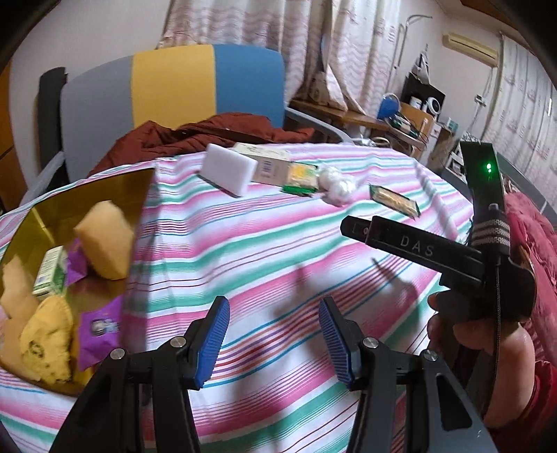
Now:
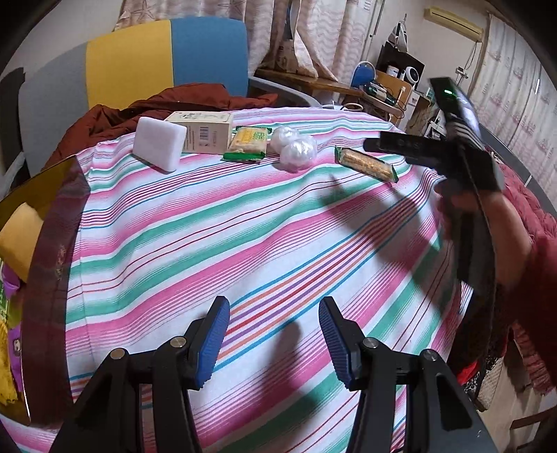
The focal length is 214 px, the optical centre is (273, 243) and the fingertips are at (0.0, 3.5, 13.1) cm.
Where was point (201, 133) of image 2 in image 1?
[264, 166]
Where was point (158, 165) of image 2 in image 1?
[229, 189]
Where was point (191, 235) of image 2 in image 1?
[269, 250]
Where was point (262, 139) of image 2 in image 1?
[312, 176]
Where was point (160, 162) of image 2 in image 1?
[230, 187]
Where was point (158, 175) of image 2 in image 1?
[229, 197]
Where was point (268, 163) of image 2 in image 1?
[318, 197]
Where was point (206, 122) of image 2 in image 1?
[269, 157]
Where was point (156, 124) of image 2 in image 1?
[227, 154]
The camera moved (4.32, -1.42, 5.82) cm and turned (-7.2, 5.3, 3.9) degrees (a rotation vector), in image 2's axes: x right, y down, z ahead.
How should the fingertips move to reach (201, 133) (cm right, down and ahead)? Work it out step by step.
Match in image 1: (264, 166)
Lens distortion: too large to triangulate
Estimated depth ≈ 24.5 cm
Right of the camera ≈ -9.5 cm
Down from the camera ≈ -14.6 cm
Offset = (right, down, depth) - fingertips = (-9.5, -14.6, 24.5) - (0.0, 3.5, 13.1) = (-9.5, -18.1, 11.4) cm
Between the fingers? no
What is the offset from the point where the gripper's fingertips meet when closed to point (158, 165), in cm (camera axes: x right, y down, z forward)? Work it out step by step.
Match in image 1: (229, 189)
Lens distortion: too large to triangulate
Estimated depth ≈ 22.5 cm
Right of the camera ≈ -14.2 cm
Down from the camera ≈ -9.6 cm
Offset = (right, down, depth) - fingertips = (-14.2, -9.6, 22.5) - (0.0, 3.5, 13.1) = (-14.2, -13.1, 9.4) cm
Between the fingers? no
